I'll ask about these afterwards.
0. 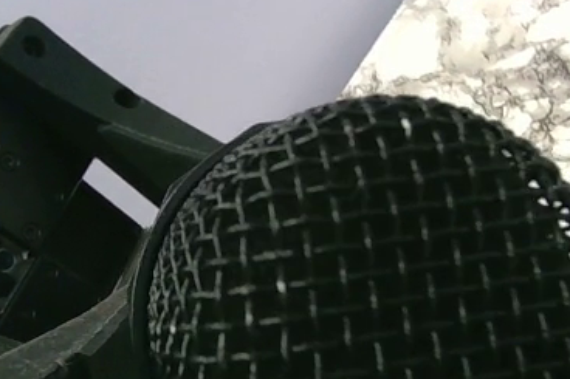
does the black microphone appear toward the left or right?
Right.

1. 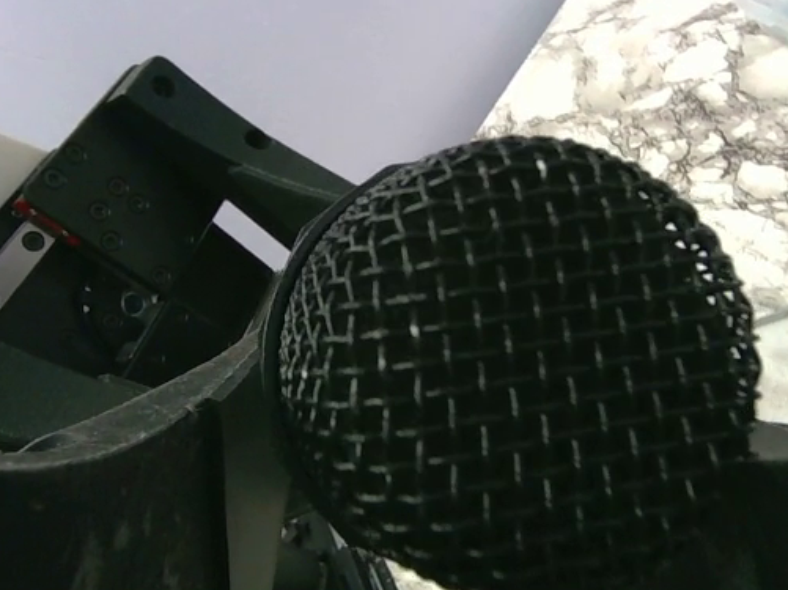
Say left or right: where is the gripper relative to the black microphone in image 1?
Left.

